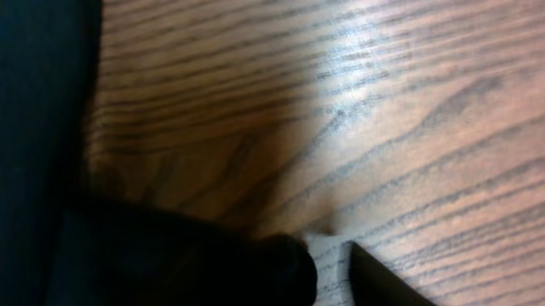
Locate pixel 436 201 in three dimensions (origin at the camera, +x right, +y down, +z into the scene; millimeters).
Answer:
(62, 18, 104)

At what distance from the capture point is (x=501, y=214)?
10.5 centimetres

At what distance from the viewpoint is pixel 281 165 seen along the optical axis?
0.10 m

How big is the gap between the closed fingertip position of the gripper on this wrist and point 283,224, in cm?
1.5

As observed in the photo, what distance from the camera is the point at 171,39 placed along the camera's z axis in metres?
0.09

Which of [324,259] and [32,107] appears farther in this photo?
[324,259]

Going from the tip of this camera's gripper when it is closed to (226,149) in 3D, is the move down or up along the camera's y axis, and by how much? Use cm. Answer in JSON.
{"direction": "up", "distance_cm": 3.5}

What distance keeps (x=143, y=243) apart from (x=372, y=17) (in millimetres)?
113

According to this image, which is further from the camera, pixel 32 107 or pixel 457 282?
pixel 457 282

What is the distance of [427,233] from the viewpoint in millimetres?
107

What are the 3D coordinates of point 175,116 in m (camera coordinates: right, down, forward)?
(-0.035, -0.013, 0.100)

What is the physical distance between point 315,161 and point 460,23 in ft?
0.22

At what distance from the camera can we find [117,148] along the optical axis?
103mm

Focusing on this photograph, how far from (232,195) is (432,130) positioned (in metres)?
0.08

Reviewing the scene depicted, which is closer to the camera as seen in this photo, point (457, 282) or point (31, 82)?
point (31, 82)

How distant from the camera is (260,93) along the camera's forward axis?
9.7 centimetres

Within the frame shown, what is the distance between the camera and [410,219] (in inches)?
4.19

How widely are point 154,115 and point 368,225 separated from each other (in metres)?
0.09

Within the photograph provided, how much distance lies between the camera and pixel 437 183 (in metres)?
0.10

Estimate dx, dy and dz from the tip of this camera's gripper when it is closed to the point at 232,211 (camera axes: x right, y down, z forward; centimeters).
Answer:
(-1.5, -1.1, 1.2)

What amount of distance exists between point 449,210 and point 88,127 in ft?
0.46

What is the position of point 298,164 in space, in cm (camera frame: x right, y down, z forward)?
(0.9, 0.4, 10.3)

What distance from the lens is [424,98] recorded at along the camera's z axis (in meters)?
0.10

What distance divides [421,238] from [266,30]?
97 millimetres

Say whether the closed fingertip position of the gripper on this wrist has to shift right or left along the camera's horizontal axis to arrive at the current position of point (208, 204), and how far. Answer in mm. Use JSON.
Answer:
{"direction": "left", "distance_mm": 24}
